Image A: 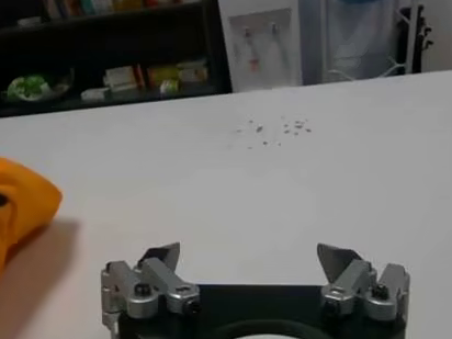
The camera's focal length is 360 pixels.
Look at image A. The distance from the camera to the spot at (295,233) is 325 mm.
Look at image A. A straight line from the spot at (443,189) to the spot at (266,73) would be 1235 mm long.
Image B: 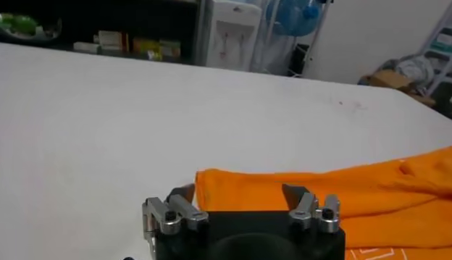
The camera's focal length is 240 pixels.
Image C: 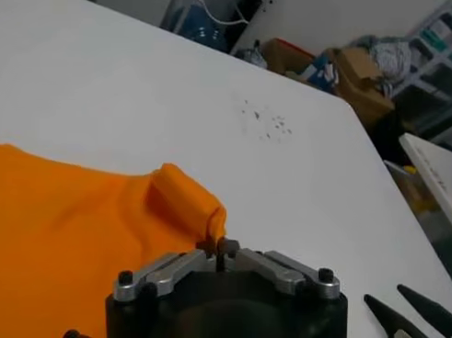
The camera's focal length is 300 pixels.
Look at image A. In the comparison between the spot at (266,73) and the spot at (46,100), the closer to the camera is the spot at (266,73).
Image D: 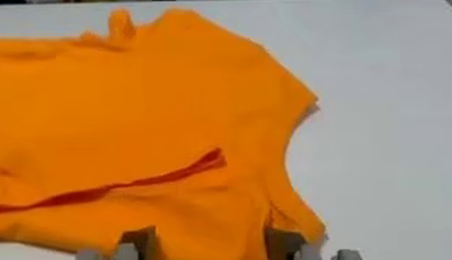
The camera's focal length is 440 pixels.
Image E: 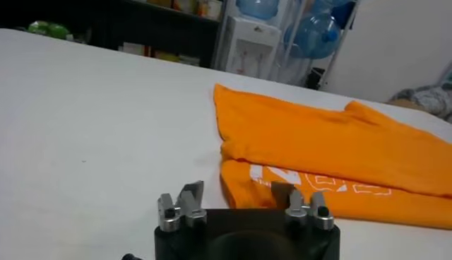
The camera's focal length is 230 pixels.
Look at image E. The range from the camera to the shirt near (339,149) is 364 mm.
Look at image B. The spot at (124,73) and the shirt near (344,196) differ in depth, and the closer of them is the shirt near (344,196).
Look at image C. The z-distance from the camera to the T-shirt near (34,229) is 239 mm.
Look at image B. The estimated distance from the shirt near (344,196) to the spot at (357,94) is 485 mm.
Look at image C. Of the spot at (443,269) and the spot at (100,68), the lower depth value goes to the spot at (100,68).
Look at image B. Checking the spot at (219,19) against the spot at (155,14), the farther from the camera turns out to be the spot at (155,14).
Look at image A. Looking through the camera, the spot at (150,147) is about 520 mm away.
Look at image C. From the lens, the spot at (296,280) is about 163 mm away.
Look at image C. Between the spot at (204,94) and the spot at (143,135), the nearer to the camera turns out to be the spot at (143,135).
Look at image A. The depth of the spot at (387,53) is 1720 mm.
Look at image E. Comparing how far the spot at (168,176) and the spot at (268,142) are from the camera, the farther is the spot at (268,142).
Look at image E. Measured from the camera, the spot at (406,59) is 1994 mm away.
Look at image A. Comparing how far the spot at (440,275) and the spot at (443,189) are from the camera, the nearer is the spot at (440,275).
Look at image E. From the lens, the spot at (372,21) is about 1792 mm away.
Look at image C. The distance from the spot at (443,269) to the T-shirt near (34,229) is 638 mm.
